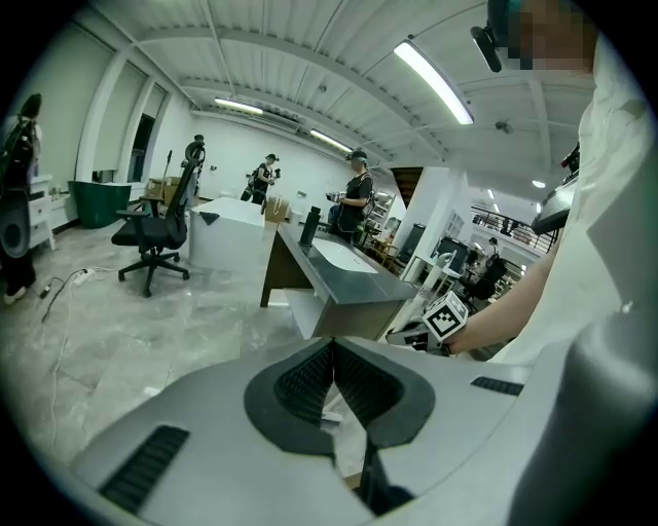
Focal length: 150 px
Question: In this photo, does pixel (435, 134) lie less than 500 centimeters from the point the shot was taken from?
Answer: Yes

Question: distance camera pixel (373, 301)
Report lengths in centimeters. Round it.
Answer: Pixel (373, 301) sits about 45 centimeters away.

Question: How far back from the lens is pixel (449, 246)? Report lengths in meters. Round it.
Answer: Close to 2.42 meters.

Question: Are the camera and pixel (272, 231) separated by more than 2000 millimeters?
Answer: Yes

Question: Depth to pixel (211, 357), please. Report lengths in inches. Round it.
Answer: I'd say 27 inches.

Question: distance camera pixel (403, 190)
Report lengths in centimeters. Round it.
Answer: Pixel (403, 190) sits about 421 centimeters away.

